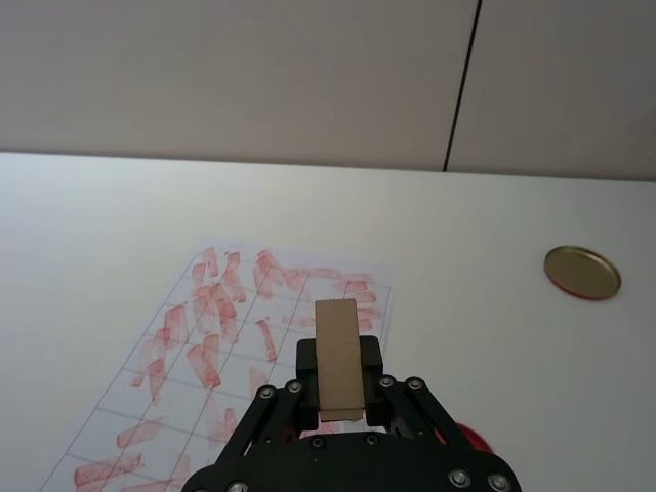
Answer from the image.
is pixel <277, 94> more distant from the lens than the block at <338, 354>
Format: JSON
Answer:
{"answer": true}
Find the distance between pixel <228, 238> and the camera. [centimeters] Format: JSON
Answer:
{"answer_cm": 41.8}
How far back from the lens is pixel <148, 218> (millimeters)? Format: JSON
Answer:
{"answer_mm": 440}
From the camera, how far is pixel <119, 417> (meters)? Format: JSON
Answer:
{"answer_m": 0.293}
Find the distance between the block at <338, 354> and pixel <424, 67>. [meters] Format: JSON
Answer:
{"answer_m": 0.357}
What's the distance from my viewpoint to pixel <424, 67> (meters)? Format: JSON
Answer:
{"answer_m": 0.417}
